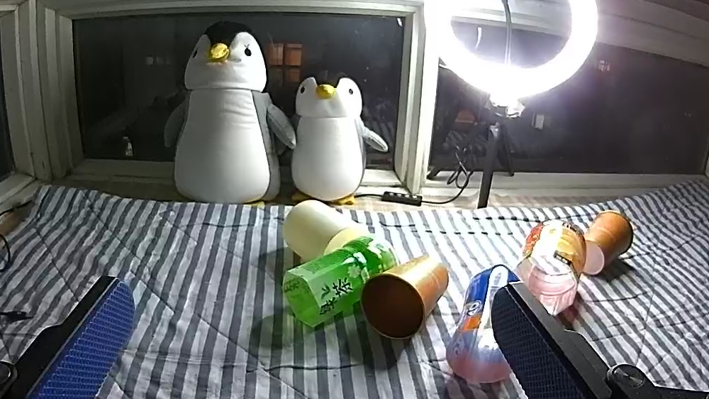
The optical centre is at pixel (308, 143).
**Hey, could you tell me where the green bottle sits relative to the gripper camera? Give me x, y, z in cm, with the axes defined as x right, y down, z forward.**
[0.7, 13.5, 42.0]

